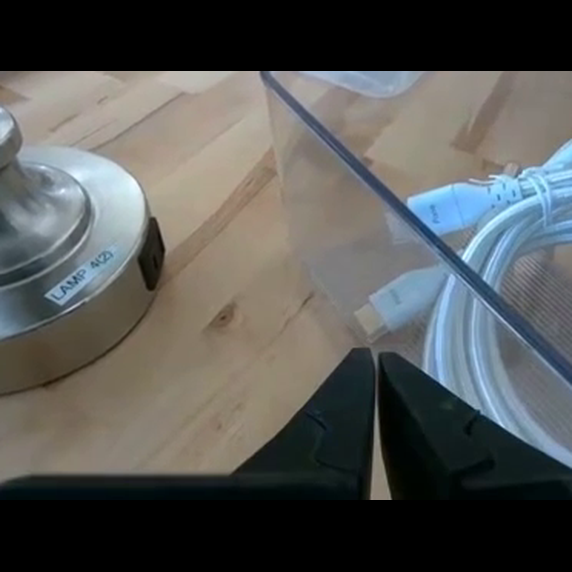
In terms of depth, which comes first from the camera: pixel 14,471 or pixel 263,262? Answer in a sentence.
Pixel 14,471 is in front.

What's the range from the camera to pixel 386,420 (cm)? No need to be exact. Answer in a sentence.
That's 9 centimeters.

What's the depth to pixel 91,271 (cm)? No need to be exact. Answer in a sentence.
That's 21 centimeters.

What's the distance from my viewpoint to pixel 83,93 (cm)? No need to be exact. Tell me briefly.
37 centimeters or so.

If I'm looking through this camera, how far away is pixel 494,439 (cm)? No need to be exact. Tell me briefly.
Estimated at 6 centimeters.

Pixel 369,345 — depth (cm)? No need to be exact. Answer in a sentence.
Pixel 369,345 sits about 23 centimeters away.

